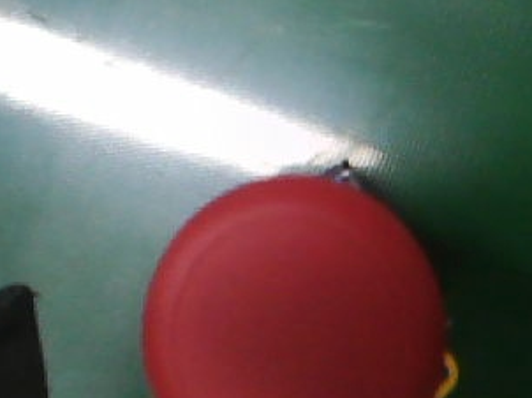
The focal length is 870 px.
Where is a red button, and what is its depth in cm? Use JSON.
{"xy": [295, 316], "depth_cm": 12.2}
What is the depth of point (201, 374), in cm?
12.1
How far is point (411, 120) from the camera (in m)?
0.186
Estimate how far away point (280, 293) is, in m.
0.122
